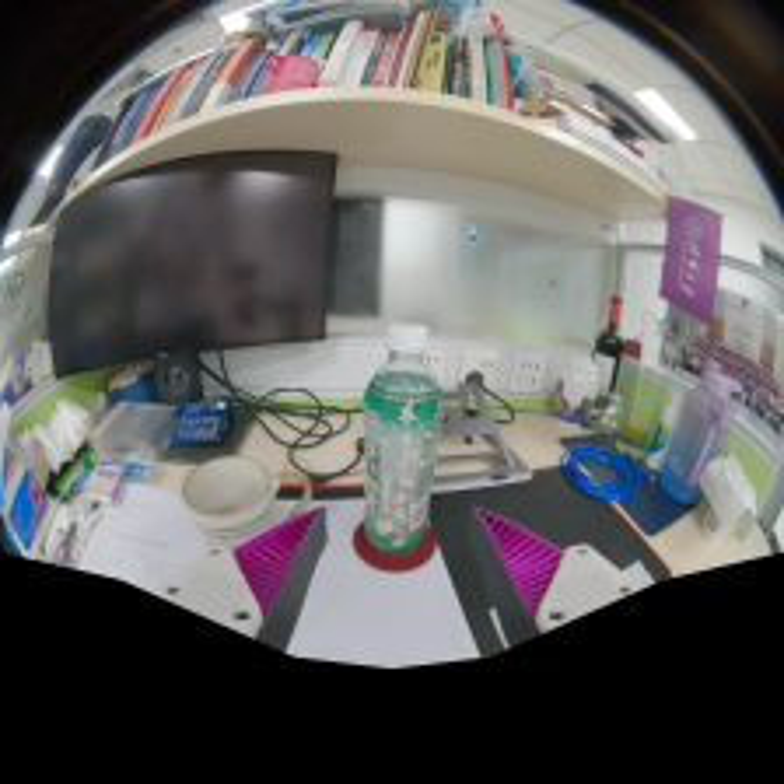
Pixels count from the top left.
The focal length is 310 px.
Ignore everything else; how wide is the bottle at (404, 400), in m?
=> 0.055
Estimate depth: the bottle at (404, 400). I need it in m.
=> 0.206
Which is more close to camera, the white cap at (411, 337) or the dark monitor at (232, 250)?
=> white cap
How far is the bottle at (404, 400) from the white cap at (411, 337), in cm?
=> 4.3
